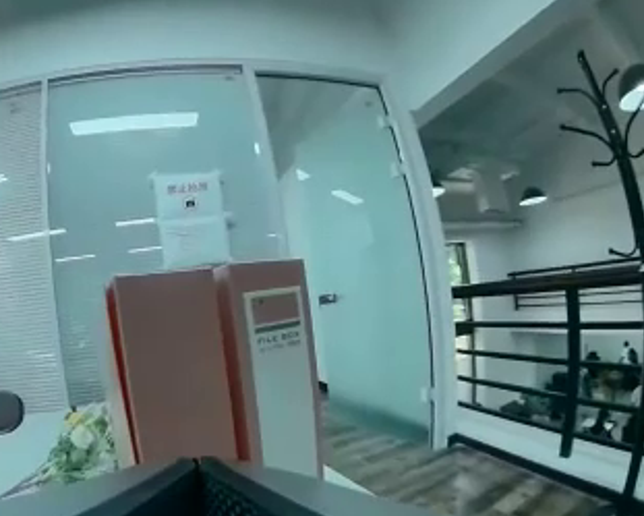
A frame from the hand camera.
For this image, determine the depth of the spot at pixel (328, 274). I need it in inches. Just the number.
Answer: 100.8
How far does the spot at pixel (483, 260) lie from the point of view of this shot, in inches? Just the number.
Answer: 133.0
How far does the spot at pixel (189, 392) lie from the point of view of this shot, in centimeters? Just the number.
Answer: 14.2
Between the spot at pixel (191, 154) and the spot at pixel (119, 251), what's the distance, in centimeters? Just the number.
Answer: 61.1
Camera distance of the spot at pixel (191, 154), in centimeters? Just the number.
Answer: 144.8
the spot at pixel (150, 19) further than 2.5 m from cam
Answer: No.
